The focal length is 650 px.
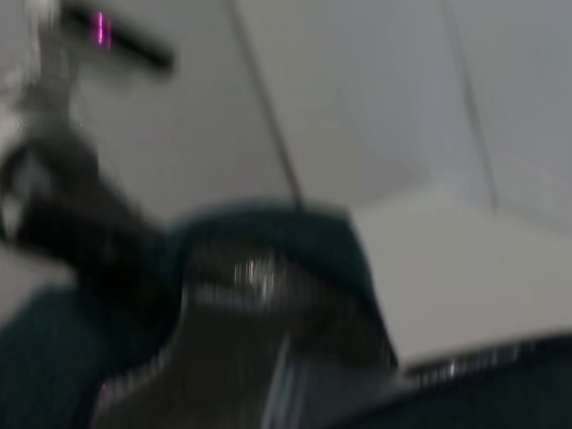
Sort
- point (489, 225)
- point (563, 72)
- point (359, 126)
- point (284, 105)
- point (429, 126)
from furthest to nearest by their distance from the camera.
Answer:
1. point (284, 105)
2. point (359, 126)
3. point (429, 126)
4. point (489, 225)
5. point (563, 72)

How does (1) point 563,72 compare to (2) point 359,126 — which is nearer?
(1) point 563,72

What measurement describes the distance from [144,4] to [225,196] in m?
0.453

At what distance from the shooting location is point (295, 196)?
5.100ft

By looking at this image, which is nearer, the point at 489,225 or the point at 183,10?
the point at 489,225

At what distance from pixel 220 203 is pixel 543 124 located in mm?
1009

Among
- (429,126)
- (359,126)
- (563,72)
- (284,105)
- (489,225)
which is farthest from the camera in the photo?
(284,105)

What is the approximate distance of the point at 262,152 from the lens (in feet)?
4.946

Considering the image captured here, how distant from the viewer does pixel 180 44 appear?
1396 millimetres

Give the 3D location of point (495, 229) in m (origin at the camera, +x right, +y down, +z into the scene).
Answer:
(0.219, 0.015, 0.682)

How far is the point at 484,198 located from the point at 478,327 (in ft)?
0.824

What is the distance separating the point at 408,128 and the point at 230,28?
0.674 meters

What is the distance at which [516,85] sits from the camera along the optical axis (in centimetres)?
62.4

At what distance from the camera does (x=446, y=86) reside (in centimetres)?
73.1

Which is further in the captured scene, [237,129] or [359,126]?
[237,129]

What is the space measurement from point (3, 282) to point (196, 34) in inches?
27.89

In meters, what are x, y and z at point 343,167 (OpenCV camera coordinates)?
(0.102, -0.083, 1.148)

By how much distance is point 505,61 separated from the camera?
0.622 m

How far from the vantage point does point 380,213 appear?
0.792 m

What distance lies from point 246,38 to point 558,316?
3.395ft

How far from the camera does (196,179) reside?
1.508 metres

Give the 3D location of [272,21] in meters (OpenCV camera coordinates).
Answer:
(-0.024, -0.348, 1.178)

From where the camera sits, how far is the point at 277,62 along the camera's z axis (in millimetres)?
1249
